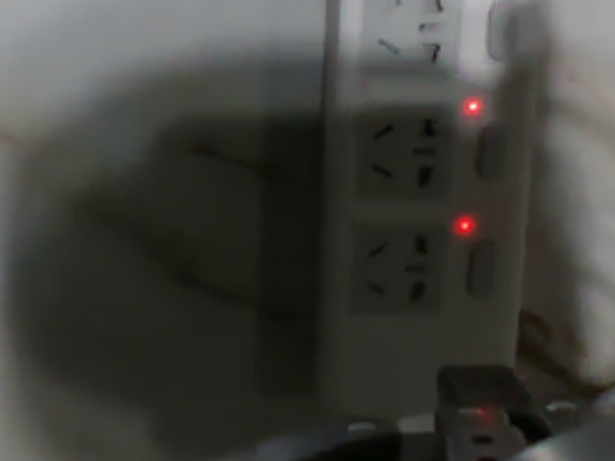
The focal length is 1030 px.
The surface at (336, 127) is 3cm above the work surface.
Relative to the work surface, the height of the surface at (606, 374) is 0cm.
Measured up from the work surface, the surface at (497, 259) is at 3cm.
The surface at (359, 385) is 3cm above the work surface.
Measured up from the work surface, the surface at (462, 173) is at 3cm.
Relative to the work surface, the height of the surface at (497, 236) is 3cm.
